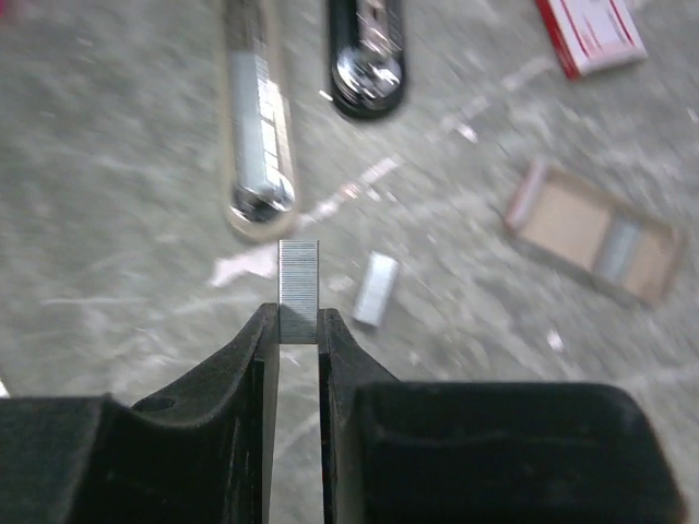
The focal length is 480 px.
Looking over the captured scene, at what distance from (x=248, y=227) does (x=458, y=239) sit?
0.339 ft

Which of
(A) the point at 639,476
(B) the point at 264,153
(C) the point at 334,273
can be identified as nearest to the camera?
(A) the point at 639,476

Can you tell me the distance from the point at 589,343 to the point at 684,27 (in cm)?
18.6

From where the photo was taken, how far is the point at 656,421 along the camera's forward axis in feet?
0.75

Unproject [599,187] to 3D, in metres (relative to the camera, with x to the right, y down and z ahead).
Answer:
(0.126, -0.038, 0.248)

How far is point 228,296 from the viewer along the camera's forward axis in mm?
224

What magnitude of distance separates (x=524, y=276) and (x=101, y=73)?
0.24 m

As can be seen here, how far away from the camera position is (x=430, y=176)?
0.24m

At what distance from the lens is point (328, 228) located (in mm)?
234

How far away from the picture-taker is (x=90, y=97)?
238 mm

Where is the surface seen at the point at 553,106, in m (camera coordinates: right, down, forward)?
(0.107, -0.082, 0.255)

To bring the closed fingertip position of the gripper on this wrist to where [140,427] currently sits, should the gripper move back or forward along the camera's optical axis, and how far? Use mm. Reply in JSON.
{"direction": "back", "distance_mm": 111}

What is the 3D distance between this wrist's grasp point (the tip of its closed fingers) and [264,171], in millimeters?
83

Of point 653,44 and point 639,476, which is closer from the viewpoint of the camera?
point 639,476

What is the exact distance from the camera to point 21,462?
30 mm

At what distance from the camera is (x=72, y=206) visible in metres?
0.23

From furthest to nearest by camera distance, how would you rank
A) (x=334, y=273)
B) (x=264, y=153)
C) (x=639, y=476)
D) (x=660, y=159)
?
(x=660, y=159) → (x=334, y=273) → (x=264, y=153) → (x=639, y=476)

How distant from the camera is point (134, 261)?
224 mm

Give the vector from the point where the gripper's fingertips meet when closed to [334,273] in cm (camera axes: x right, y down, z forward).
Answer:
(0.8, -1.2, 8.1)

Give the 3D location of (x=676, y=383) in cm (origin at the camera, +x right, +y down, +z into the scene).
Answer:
(15.5, 5.8, 23.3)

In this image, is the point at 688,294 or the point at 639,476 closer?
the point at 639,476

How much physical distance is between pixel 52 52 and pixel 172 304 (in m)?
0.15

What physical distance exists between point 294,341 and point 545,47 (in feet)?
0.73

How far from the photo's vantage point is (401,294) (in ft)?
0.76

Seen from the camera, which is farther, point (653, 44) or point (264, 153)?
point (653, 44)

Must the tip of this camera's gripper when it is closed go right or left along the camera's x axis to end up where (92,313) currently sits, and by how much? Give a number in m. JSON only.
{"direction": "left", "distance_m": 0.108}

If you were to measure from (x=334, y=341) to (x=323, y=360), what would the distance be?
0.01m
